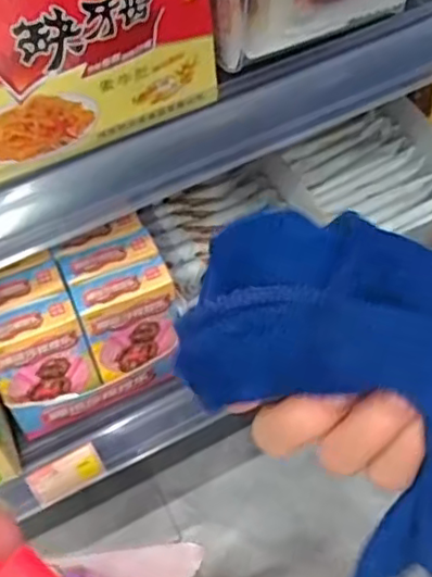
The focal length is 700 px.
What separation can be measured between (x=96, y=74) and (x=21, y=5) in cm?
5.5

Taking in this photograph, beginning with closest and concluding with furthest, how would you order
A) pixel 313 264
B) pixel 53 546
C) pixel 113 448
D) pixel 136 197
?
pixel 313 264 → pixel 136 197 → pixel 113 448 → pixel 53 546

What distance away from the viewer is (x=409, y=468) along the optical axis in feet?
0.73

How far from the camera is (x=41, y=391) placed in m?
0.49

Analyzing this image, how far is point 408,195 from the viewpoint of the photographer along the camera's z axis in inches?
23.34

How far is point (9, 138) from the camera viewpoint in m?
0.36

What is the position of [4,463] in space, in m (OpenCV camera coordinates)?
(-0.144, 0.118, 0.475)

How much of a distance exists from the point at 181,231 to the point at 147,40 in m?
0.25

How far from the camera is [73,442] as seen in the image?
524mm

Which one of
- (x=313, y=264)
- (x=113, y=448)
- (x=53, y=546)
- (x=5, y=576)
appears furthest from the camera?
(x=53, y=546)

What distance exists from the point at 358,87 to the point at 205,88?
11.0 centimetres

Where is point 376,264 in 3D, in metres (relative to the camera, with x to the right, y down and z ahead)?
(0.056, -0.009, 0.244)

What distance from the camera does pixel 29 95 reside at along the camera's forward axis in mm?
347

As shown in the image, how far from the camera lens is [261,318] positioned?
22.9 centimetres

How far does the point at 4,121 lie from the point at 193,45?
0.356 feet

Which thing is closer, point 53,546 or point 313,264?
point 313,264

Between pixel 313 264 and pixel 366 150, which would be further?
pixel 366 150

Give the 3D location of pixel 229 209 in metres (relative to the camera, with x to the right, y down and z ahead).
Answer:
(0.011, -0.070, 0.604)

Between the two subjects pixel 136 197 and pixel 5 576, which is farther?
pixel 136 197

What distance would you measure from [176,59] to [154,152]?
60 millimetres

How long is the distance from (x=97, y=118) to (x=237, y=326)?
7.70 inches

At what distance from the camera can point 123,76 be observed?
0.36 meters

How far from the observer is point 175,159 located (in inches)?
16.49
